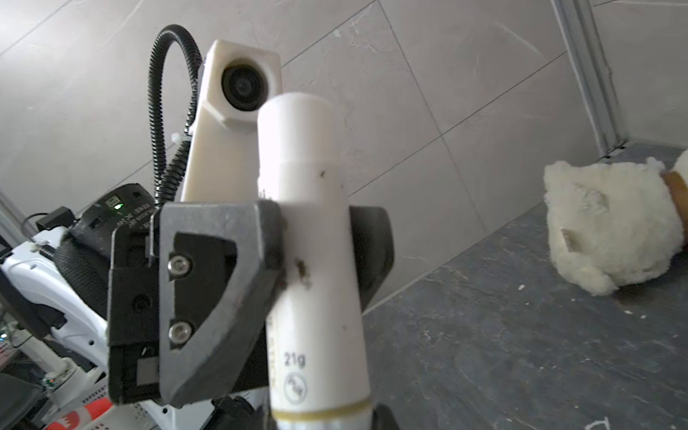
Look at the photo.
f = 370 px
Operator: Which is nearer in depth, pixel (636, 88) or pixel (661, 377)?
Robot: Pixel (661, 377).
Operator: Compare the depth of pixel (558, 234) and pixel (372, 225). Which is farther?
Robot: Pixel (558, 234).
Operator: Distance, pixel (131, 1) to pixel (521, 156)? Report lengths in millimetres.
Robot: Approximately 744 millimetres.
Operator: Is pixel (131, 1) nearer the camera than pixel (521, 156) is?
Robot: Yep.
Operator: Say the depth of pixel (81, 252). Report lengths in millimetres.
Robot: Approximately 195 millimetres.
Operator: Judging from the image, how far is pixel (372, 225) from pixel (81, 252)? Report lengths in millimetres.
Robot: Approximately 183 millimetres.
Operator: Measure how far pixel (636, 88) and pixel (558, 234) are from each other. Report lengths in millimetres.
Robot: Approximately 393 millimetres.
